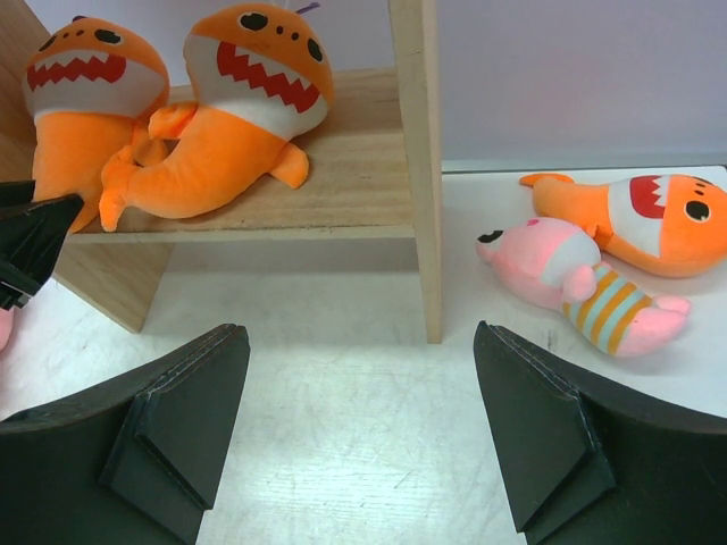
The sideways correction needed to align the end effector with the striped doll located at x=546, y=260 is 0.185m right.
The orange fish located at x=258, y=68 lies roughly 0.262m from the fingertips.
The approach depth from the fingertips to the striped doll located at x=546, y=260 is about 0.207m.
